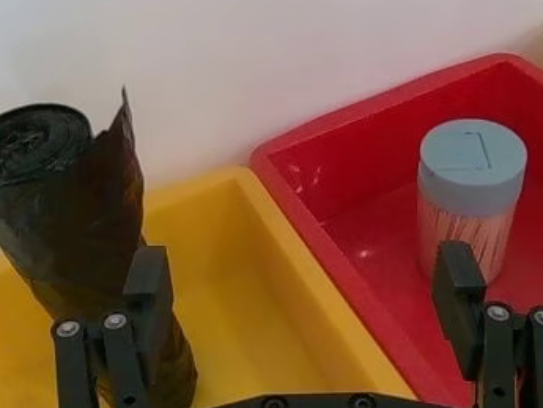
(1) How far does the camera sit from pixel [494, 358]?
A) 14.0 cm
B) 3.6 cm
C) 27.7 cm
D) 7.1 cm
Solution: A
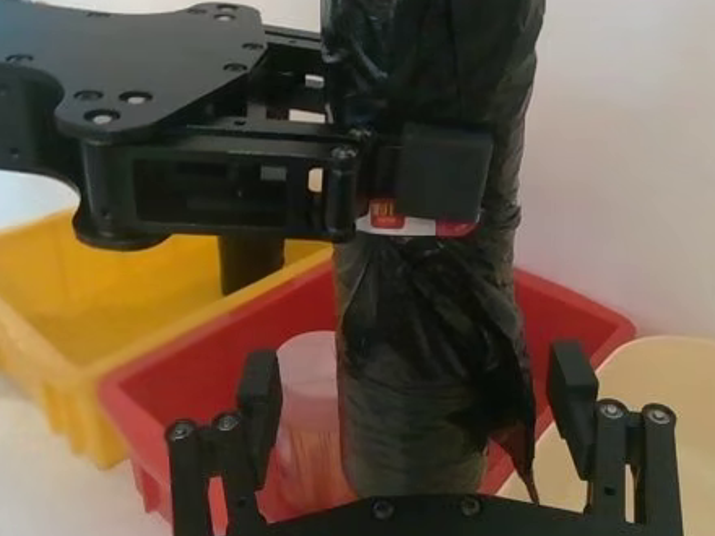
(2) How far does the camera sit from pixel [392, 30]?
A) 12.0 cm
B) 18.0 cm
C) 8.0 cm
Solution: A
